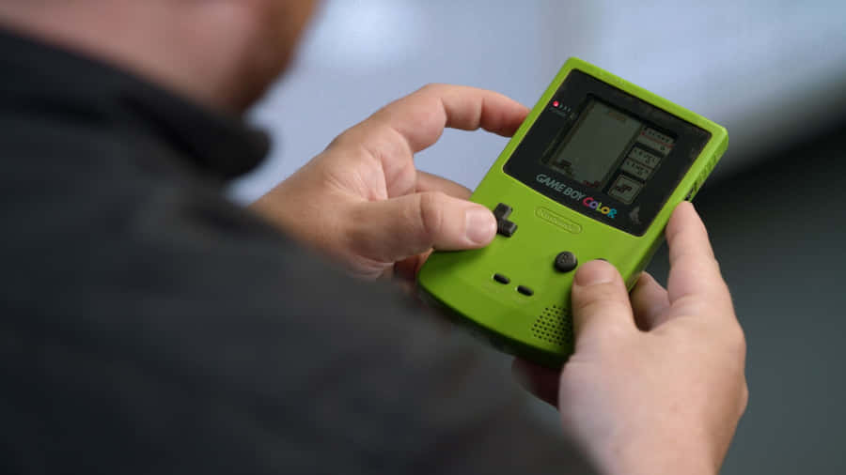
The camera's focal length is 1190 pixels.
1. Depth reading at the black screen bezel at (571, 116) in cm?
Around 55.0 centimetres.
2. What depth does the camera see the green plastic casing at (545, 241) at in cm?
Around 52.3 centimetres.
3. quick q: pixel (565, 312) under 75 centimetres from the cam? (Y/N)
Y.
4. I want to know how far pixel (707, 324) is from the camera. I need it in cm.
Around 46.0 centimetres.
5. How much distance separates the camera from pixel (715, 400) in cm?
Around 44.5 centimetres.
